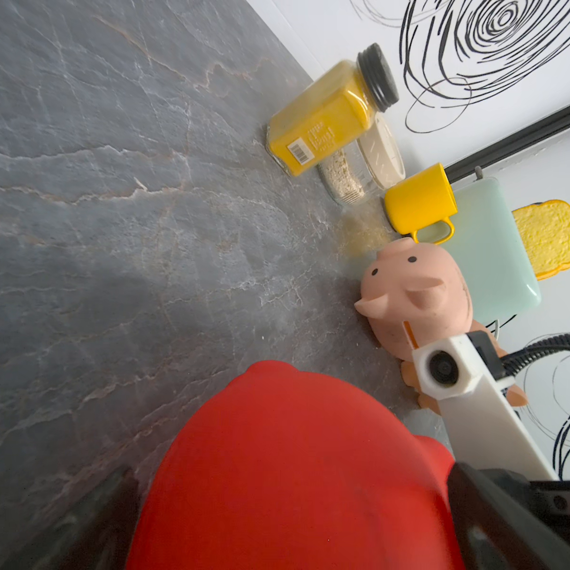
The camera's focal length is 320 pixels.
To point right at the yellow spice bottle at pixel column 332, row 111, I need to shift 3 cm right and 9 cm up.
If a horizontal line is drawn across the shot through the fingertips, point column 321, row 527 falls below it.
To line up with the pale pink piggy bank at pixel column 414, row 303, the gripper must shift right.
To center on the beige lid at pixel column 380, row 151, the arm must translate right.
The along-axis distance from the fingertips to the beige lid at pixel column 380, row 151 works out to 28 cm.
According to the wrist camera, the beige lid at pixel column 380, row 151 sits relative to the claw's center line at 6 cm up.
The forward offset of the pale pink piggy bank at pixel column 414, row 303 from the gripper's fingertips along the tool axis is 18 cm.
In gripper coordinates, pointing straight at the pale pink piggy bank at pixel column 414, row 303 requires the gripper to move down.
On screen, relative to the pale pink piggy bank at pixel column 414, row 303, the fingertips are lower.
